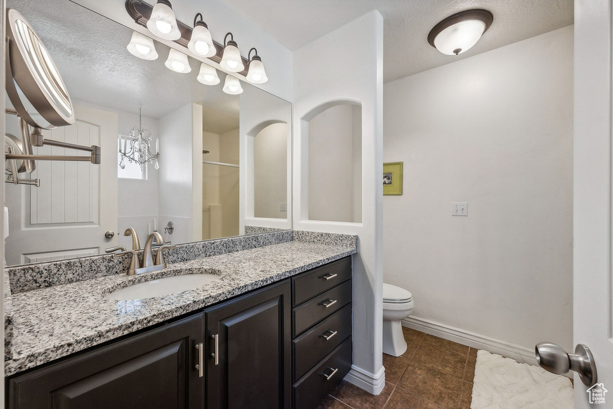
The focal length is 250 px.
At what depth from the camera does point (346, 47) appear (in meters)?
1.74

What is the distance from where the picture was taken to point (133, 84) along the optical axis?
1220 mm

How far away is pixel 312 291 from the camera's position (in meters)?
1.33

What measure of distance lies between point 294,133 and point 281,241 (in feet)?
2.87

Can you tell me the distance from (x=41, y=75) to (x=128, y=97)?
74 centimetres

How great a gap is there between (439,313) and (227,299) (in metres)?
2.09

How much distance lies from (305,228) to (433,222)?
4.00 ft

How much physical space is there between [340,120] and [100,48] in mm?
2156

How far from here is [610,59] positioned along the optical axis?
0.37 m

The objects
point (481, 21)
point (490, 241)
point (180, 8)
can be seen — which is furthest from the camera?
point (490, 241)

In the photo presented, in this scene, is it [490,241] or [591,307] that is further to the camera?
[490,241]

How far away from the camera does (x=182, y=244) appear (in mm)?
1363

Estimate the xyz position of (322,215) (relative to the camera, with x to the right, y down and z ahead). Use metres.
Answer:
(0.17, 0.11, 2.62)

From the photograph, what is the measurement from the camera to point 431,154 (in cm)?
232

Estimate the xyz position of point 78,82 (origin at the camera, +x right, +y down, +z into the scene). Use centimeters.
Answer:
(-95, -51, 106)

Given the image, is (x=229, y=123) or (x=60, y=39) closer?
(x=60, y=39)

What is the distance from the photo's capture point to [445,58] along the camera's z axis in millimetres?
2156

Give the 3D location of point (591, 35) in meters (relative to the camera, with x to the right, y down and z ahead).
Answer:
(0.47, -0.28, 0.42)

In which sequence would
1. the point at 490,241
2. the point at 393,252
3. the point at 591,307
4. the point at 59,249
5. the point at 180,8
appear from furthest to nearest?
the point at 393,252, the point at 490,241, the point at 180,8, the point at 59,249, the point at 591,307

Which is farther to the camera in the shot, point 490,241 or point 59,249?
point 490,241

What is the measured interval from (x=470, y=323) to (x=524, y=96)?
184 centimetres

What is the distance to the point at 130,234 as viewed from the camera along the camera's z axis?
120cm

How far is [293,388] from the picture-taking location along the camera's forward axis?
121cm
